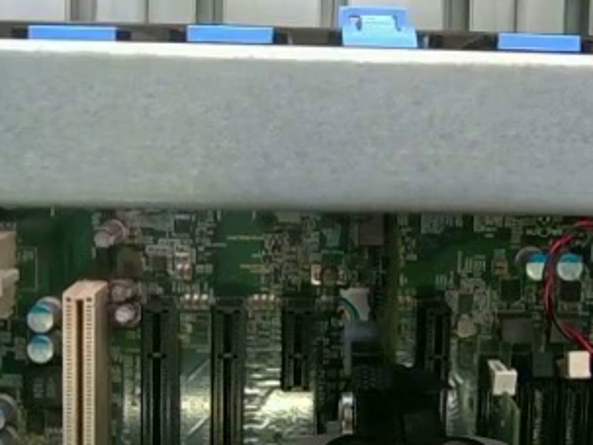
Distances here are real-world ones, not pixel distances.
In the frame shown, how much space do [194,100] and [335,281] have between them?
16.1cm

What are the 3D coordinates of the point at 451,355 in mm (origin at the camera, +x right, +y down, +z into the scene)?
(47, 40, 237)

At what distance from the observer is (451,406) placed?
238mm

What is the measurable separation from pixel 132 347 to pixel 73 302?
23mm

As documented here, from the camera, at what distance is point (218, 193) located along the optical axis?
0.080m

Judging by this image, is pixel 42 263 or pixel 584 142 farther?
pixel 42 263

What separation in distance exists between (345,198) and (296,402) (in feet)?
0.559

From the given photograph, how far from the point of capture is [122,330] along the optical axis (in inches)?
9.35

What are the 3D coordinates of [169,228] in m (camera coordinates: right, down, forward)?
(-0.037, 0.001, 0.234)

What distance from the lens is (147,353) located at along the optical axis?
238mm

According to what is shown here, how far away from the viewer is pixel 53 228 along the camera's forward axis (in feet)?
0.769

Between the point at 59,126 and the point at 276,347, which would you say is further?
the point at 276,347

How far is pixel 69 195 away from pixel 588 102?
0.178ft

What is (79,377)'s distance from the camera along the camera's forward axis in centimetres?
23.1

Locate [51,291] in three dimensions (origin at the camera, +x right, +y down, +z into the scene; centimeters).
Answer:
(-7.2, 2.0, 23.7)

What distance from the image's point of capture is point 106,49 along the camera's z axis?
0.078 meters

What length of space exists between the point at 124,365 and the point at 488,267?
113mm

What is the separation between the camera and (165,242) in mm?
234

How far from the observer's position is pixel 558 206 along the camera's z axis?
80mm

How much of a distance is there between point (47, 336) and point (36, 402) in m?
0.022

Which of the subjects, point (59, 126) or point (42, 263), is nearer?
point (59, 126)
